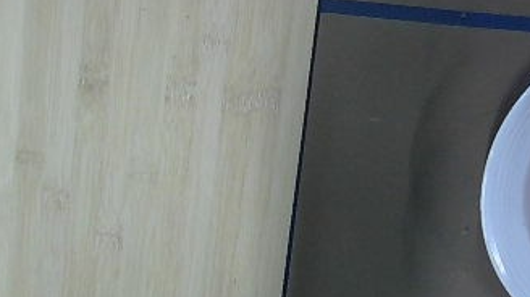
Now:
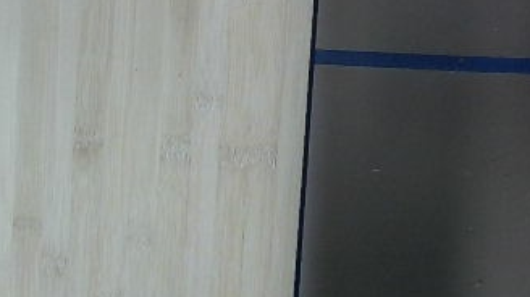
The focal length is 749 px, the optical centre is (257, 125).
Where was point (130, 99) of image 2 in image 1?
[137, 38]
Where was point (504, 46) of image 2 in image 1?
[507, 3]
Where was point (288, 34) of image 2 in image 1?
out of view
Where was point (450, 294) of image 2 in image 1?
[437, 240]
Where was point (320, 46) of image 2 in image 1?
out of view
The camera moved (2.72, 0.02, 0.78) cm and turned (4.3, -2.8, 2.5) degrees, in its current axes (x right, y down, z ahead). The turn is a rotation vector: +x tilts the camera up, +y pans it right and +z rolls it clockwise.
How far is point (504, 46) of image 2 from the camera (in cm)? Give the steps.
Same point in image 1: (507, 3)
Lens distortion: small
Corrected for the turn = (507, 3) rotated by (-4.3, 2.8, -2.5) degrees = (541, 47)
Parallax in x = 541 - 504 = 37 px
Pixels from centre = 541 - 257 = 284 px
Depth = (focal length · move right - pixels from centre · move ahead) / parallax = (749 · 2.72 - 284 · 0.78) / 37 = (2037.28 - 221.52) / 37 = 1815.76 / 37 = 49.1 cm
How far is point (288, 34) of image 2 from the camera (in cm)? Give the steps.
Same point in image 1: out of view, so can't triangulate
Depth by eye ≈ 48.4 cm
